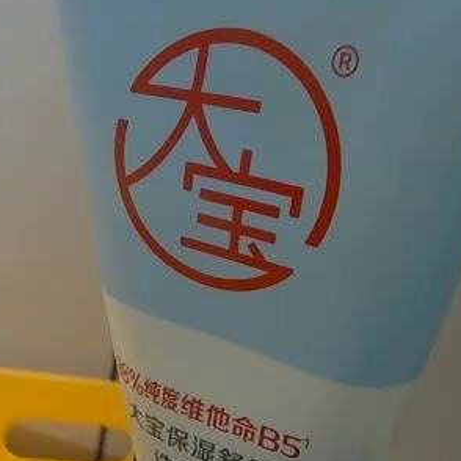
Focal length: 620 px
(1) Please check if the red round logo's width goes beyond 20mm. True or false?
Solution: True
